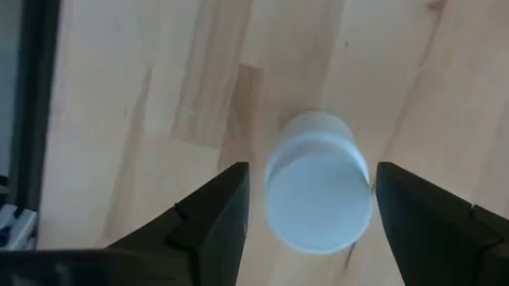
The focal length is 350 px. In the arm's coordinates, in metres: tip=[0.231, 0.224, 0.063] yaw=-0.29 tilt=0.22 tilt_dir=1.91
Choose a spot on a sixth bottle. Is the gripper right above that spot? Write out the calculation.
Sixth bottle: pixel (316, 196)
Going straight down, the gripper lands at: (320, 178)
Offset right in the image ≈ -0.001 m
Offset up in the image ≈ -0.007 m
Image right, in the arm's axes = (cos(yaw), sin(yaw)) = (cos(-0.29), sin(-0.29)) = (0.958, -0.286)
Image up, in the arm's axes = (-sin(yaw), cos(yaw)) = (0.286, 0.958)
Move = offset right * image right + offset up * image up = -0.001 * (0.958, -0.286) + (-0.007) * (0.286, 0.958) = (-0.003, -0.006) m
New position = tip + move = (0.231, 0.224) + (-0.003, -0.006) = (0.228, 0.218) m
Length of the move = sqrt((-0.003)^2 + (-0.006)^2) = 0.007 m
Lined up (within 0.02 m)? 0.007 < 0.02, so yes
